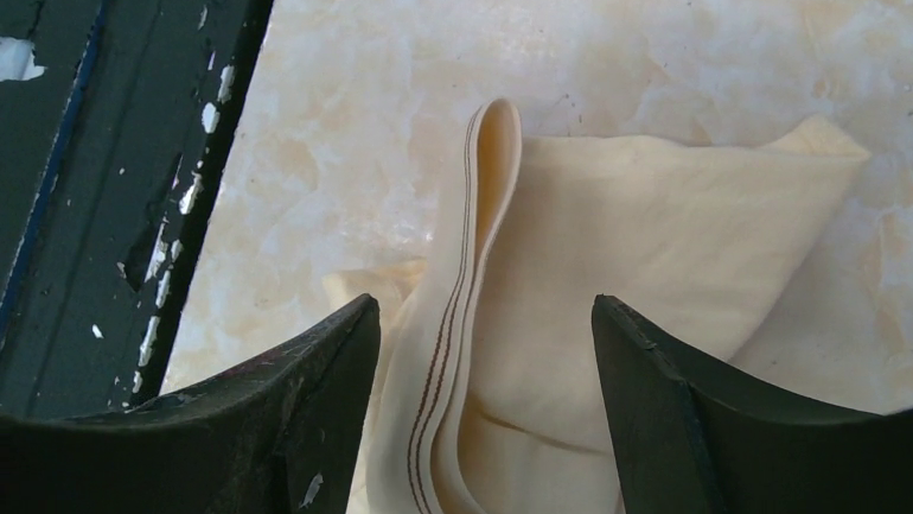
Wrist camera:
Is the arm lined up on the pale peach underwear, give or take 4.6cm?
no
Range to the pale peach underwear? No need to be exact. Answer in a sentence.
The pale peach underwear sits about 18cm away.
